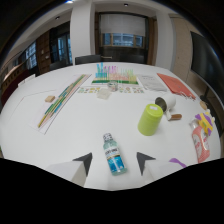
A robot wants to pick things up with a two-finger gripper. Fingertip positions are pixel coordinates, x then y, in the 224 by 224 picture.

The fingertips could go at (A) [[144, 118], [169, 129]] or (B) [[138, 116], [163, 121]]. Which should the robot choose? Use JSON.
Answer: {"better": "B", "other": "finger_hits_object"}

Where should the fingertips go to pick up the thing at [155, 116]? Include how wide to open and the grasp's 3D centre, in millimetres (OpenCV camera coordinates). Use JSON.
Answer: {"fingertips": [[139, 112], [163, 123]], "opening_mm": 83, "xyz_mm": [119, 16, 247]}

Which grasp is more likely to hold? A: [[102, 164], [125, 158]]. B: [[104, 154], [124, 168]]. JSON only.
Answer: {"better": "A", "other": "too_narrow"}

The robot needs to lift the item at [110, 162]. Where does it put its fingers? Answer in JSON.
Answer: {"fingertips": [[101, 157], [122, 151]]}

